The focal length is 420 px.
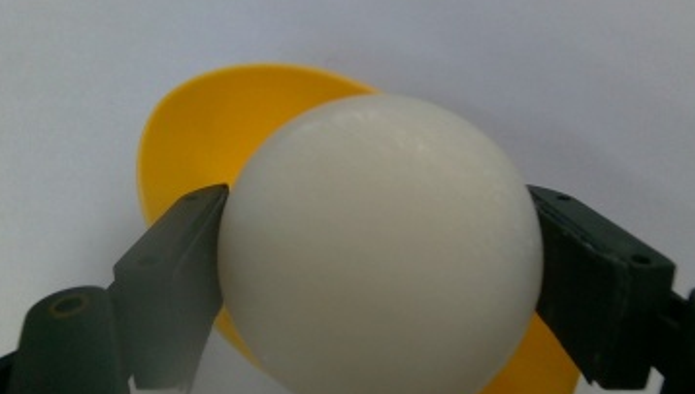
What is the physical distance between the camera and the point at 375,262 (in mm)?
75

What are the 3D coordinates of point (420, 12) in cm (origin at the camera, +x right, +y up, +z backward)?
(3.2, 8.0, -18.1)

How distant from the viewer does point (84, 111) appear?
188mm

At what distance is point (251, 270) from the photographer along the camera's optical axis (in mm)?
80

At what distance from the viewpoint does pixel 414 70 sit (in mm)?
176

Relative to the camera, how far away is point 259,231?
0.08 m

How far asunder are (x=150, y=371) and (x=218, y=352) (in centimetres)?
9.8

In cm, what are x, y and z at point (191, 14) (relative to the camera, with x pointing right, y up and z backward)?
(-7.3, 8.6, -19.2)

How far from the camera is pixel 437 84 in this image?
6.83 inches

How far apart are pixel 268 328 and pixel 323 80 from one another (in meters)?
0.07

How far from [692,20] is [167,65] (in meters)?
0.22

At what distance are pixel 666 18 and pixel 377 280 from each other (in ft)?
0.58

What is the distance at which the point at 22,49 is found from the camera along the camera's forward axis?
0.20 metres

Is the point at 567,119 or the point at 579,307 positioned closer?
the point at 579,307

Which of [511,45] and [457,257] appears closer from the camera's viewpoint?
[457,257]

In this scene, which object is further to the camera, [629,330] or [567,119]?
[567,119]

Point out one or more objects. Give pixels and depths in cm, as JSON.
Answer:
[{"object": "yellow bowl", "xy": [206, 125], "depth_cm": 13.0}]

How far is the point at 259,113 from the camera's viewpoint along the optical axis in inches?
5.22
